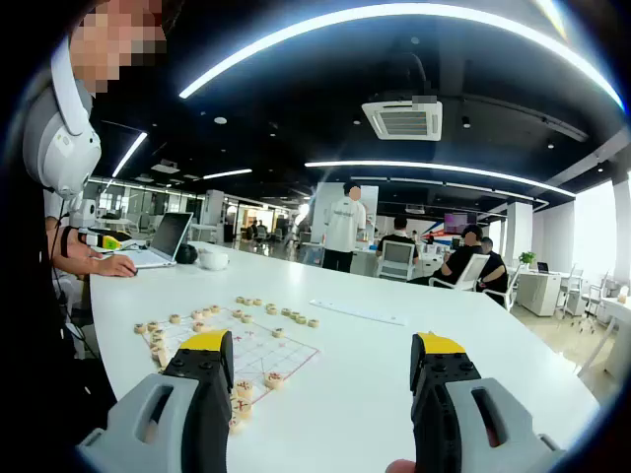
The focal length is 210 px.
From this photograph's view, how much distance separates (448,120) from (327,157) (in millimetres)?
2583

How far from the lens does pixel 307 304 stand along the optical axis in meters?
0.618

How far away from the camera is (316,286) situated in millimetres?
841

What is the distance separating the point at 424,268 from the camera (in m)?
2.672

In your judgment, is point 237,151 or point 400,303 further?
point 237,151

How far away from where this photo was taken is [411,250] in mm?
2575

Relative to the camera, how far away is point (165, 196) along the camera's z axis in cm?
507.1

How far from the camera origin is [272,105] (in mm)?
2485

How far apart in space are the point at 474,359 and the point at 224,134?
439.5 cm

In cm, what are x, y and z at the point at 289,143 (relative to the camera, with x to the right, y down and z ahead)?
(-62.1, -184.5, 370.7)

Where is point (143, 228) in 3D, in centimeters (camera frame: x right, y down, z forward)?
(-495.3, -29.5, 422.5)

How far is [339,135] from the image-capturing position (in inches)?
125.70

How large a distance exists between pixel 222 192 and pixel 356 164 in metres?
4.103

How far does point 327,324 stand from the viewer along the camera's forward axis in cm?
49.0

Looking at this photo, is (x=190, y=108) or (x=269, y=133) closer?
(x=190, y=108)

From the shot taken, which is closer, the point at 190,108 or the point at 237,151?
the point at 190,108

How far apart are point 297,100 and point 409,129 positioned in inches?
60.52

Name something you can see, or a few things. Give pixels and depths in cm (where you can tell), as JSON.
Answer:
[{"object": "long clear ruler", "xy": [357, 312]}, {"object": "table", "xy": [394, 365], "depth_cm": 31.6}, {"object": "chessboard sheet", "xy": [246, 349], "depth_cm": 32.3}]
